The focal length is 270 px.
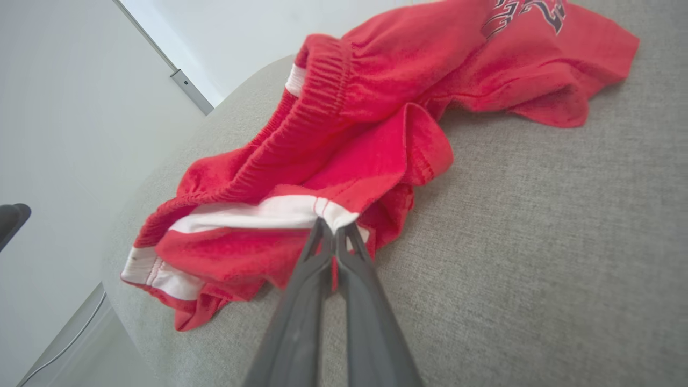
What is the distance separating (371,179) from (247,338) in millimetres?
120

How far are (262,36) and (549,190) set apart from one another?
782 millimetres

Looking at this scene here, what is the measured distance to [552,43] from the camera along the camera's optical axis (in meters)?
0.132

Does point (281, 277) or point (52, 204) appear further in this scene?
point (52, 204)

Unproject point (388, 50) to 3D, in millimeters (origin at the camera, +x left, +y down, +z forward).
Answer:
(-19, -73, 117)

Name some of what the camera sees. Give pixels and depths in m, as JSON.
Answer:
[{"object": "garment", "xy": [376, 134], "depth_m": 0.127}]

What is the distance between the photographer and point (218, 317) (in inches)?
6.87

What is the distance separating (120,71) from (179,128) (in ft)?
0.744

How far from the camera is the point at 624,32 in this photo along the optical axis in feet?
0.446

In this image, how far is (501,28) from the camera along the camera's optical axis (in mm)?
138

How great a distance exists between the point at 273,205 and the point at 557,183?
0.426 feet

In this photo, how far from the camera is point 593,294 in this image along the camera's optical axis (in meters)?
0.089

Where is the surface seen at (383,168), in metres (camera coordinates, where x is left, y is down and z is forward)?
(-0.017, -0.020, 0.119)

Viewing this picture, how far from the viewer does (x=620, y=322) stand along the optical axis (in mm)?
81

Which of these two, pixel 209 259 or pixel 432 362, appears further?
pixel 209 259

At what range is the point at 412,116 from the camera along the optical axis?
12.2cm

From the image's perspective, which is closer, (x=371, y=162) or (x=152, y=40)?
(x=371, y=162)

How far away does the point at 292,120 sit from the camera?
0.368 feet
